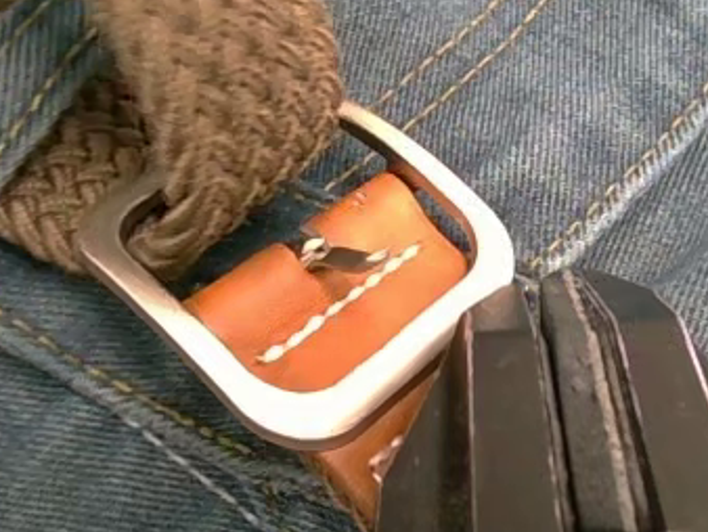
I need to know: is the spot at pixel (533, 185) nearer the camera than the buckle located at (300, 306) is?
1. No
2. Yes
1. No
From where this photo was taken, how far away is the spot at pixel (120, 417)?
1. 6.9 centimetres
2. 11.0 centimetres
2. 11.0 centimetres
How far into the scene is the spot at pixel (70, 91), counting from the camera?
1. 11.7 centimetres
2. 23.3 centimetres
1. 11.7 centimetres
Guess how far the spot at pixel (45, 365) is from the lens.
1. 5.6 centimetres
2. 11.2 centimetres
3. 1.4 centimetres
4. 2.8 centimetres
2. 11.2 centimetres
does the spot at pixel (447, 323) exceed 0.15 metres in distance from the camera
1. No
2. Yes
1. No
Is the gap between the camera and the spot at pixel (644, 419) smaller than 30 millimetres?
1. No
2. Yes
1. No
